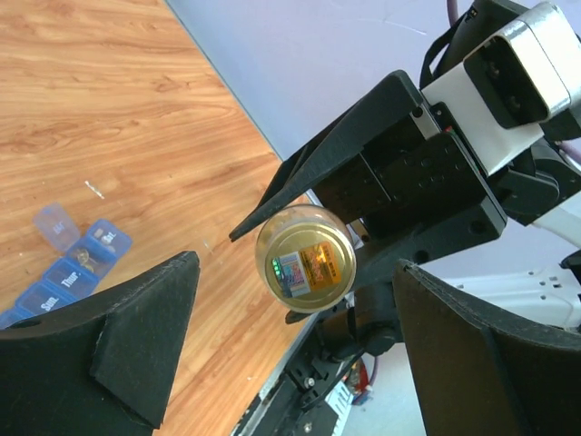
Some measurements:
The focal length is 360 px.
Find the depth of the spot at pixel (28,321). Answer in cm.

Estimated at 7.7 centimetres.

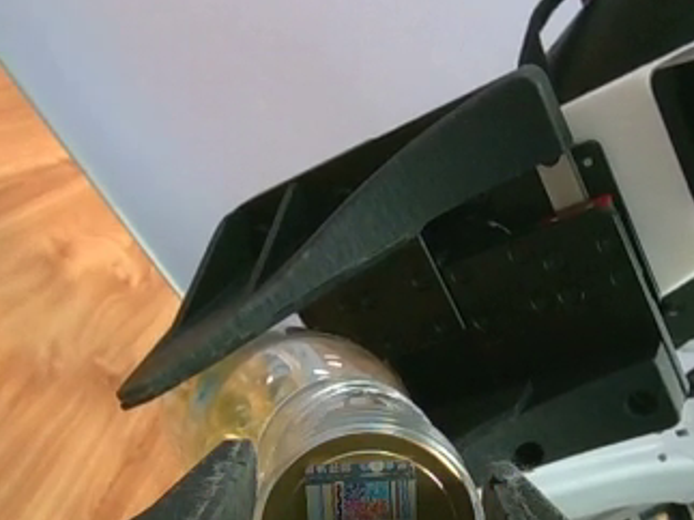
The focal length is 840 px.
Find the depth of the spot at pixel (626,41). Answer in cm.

Estimated at 26.4 centimetres.

